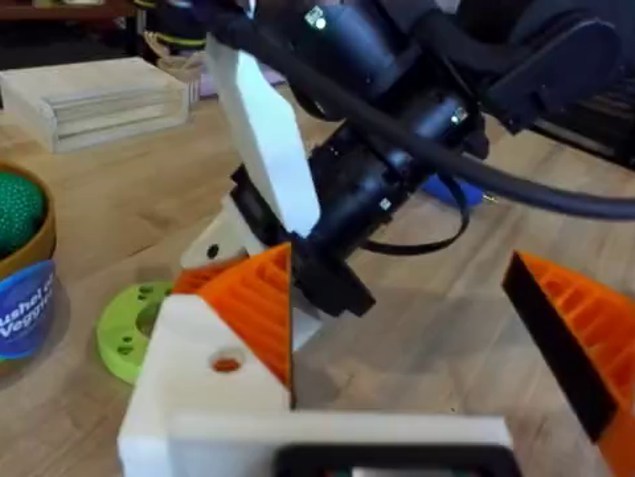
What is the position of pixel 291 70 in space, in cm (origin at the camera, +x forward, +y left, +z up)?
(15.3, 0.8, 5.3)

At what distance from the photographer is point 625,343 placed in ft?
0.433

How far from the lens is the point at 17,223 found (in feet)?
0.898

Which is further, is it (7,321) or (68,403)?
(68,403)

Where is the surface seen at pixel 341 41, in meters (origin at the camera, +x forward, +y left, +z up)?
(0.233, -0.011, 0.094)

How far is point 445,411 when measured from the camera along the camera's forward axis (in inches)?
13.94

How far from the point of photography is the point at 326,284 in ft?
0.817

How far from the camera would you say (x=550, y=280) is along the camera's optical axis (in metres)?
0.156

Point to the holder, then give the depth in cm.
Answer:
(115, 331), 31.8 cm

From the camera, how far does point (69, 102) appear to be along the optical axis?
516 millimetres

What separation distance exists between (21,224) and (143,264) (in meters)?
0.135

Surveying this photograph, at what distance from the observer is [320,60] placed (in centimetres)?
24.0

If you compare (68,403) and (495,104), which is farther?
(68,403)

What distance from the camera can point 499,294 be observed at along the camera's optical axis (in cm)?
47.9

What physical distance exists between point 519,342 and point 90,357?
0.348 m

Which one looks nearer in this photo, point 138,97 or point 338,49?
point 338,49

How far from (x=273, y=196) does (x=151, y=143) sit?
0.396 metres

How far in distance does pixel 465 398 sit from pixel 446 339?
5.7cm

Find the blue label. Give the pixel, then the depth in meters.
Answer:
(7, 318), 0.258 meters
